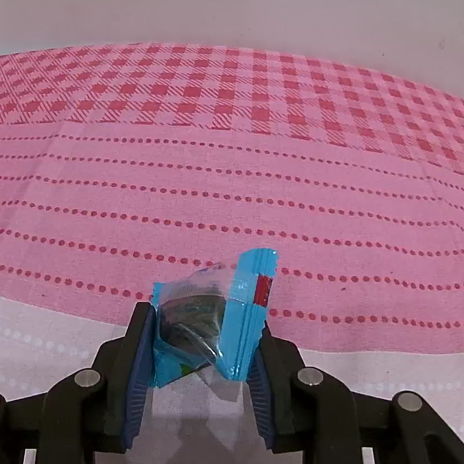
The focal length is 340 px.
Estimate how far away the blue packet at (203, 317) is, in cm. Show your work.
Physical size ≈ 3.6 cm
Opposite edges: (156, 318), (266, 316)
Size in the image = √((266 - 156)² + (318 - 316)²) = 110 px
Distance from the camera = focal length × physical size / size in the image = 340 × 3.6 / 110 = 11.1 cm
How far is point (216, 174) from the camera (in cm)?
17.8
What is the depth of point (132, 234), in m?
0.15
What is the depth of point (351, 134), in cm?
20.5
